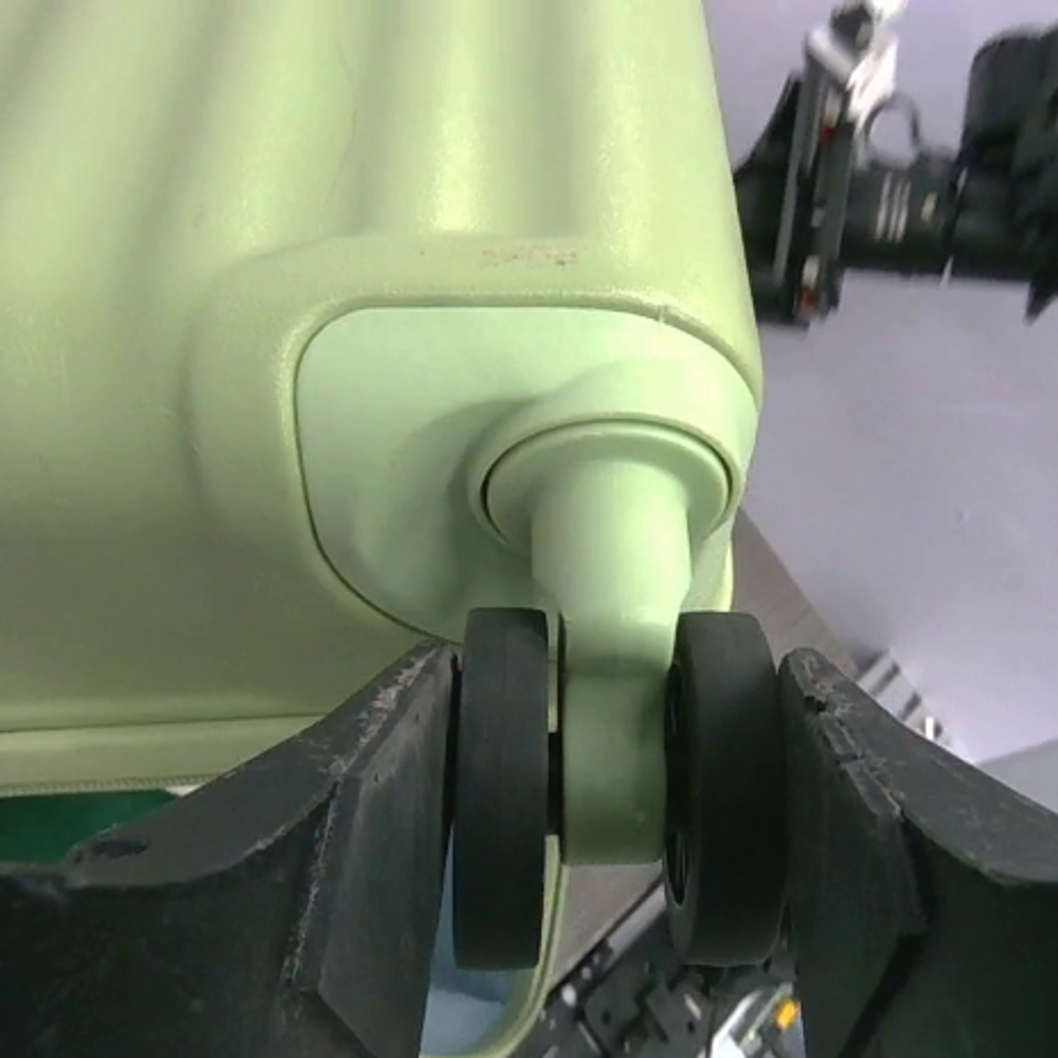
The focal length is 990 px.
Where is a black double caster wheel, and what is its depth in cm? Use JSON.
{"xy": [724, 863], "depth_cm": 11.9}
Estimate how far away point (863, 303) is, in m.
0.712
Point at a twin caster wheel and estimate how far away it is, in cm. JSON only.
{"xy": [724, 749], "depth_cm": 12.2}
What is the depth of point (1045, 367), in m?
0.654
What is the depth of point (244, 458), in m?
0.155
